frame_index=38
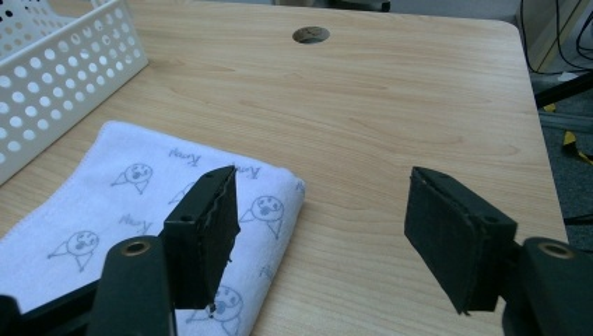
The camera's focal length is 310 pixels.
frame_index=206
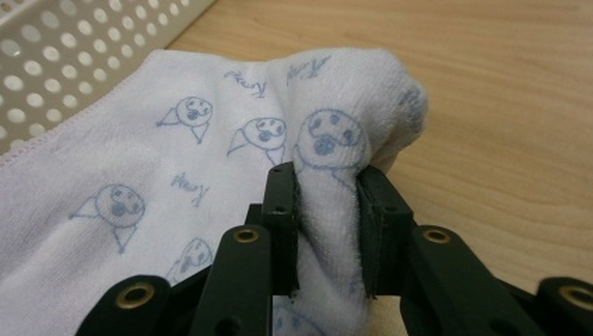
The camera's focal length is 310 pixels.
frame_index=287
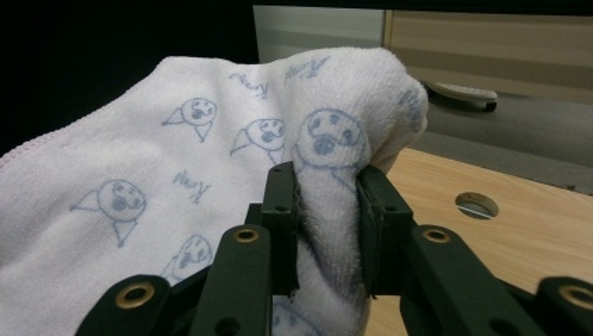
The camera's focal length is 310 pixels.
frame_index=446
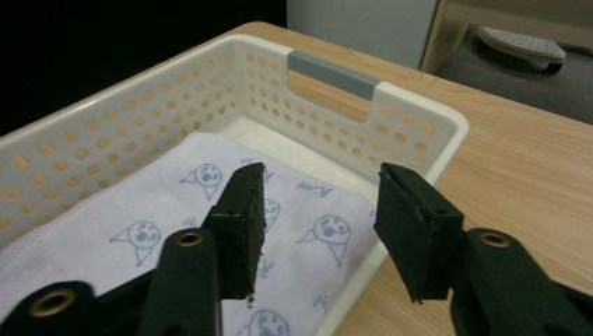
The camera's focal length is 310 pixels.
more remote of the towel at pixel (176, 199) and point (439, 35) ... point (439, 35)
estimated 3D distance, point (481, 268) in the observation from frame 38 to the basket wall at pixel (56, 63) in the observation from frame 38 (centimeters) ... 35.8
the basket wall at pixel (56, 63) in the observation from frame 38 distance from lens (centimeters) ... 27.9
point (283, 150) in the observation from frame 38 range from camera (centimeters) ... 26.6
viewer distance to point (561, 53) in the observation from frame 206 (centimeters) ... 18.1
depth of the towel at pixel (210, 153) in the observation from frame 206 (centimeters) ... 12.5
